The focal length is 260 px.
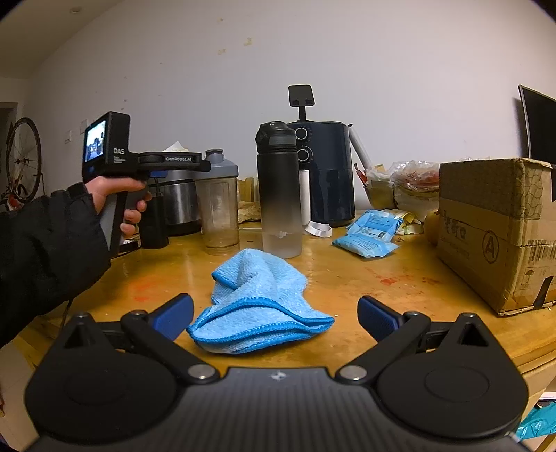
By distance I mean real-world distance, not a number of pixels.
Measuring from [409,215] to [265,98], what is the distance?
2.704 feet

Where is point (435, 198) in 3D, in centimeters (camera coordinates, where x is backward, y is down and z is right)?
(-48.6, -7.9, 34.8)

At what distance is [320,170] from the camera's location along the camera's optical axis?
0.651 m

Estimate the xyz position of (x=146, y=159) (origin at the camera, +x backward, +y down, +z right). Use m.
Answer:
(-0.292, -0.096, -0.167)

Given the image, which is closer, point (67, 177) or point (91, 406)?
point (91, 406)

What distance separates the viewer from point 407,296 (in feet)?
0.937

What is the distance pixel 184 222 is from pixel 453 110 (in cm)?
120.0

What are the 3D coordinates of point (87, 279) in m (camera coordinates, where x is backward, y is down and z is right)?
(-0.241, 0.053, -0.222)

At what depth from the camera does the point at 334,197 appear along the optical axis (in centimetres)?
67.7

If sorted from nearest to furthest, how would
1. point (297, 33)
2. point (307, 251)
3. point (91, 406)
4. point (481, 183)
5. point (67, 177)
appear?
1. point (91, 406)
2. point (481, 183)
3. point (307, 251)
4. point (297, 33)
5. point (67, 177)

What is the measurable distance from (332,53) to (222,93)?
54.1 centimetres

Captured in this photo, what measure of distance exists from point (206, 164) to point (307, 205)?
0.952 feet

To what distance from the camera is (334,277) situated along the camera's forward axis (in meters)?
0.364

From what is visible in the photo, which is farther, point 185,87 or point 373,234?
point 185,87

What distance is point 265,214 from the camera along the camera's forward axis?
0.461 m

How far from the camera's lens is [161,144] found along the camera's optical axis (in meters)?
1.188

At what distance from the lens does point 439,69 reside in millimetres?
831

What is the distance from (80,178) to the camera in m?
1.361

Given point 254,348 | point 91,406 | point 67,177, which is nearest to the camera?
point 91,406

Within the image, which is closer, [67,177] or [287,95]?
[287,95]

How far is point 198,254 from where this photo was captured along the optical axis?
525mm

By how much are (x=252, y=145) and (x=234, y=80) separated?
34.3 centimetres

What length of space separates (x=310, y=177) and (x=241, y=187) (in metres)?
0.485
